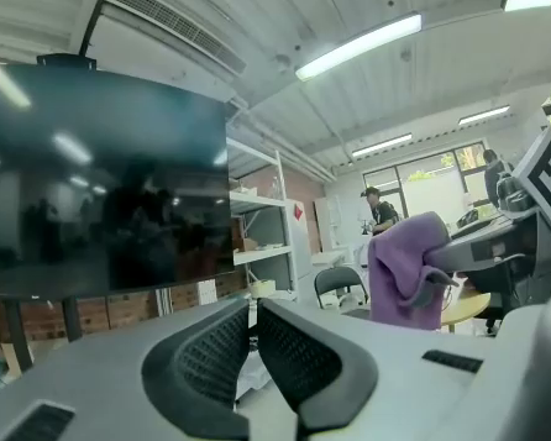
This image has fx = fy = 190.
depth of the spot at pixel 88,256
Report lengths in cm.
Roughly 34.6 centimeters from the viewpoint.
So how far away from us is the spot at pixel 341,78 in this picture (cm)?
The spot at pixel 341,78 sits about 201.0 centimeters away.
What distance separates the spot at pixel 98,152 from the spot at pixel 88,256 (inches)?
My estimate is 11.5 inches.
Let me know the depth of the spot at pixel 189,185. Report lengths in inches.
22.2 inches, roughly.
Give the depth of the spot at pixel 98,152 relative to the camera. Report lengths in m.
0.367 meters from the camera.
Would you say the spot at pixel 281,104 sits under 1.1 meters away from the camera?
no
